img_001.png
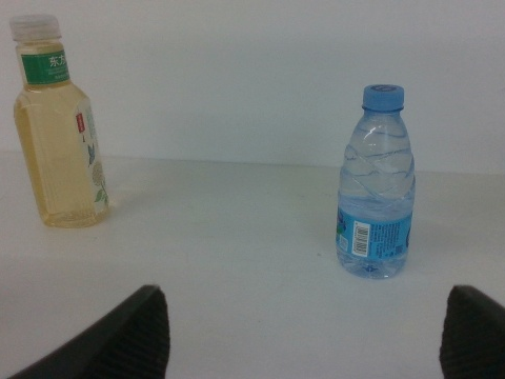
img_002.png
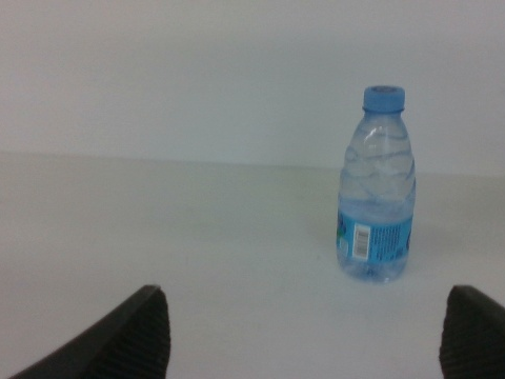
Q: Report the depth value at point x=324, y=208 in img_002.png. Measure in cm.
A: I'd say 54.9 centimeters.
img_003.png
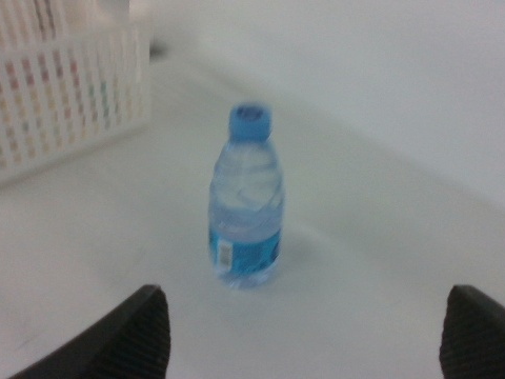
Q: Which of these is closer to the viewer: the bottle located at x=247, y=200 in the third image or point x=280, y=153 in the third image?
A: The bottle located at x=247, y=200 in the third image is in front.
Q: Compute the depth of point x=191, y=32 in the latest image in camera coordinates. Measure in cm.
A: 82.3 centimeters.
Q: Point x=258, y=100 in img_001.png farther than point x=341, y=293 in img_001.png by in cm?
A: by 22.4 centimeters
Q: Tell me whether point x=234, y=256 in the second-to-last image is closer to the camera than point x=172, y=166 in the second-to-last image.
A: Yes
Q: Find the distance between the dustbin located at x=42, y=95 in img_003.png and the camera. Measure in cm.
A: The dustbin located at x=42, y=95 in img_003.png sits about 50.6 centimeters away.
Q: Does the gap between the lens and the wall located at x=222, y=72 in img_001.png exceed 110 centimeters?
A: No
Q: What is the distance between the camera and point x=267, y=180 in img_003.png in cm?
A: About 37.0 centimeters from the camera.
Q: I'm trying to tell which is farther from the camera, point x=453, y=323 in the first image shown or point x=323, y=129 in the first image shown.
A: I'd go with point x=323, y=129 in the first image shown.
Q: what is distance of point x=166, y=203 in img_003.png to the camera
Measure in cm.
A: Its depth is about 53.6 centimeters.
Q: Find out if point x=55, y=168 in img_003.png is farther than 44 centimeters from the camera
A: Yes
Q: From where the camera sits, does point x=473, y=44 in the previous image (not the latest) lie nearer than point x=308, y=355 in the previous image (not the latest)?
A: No
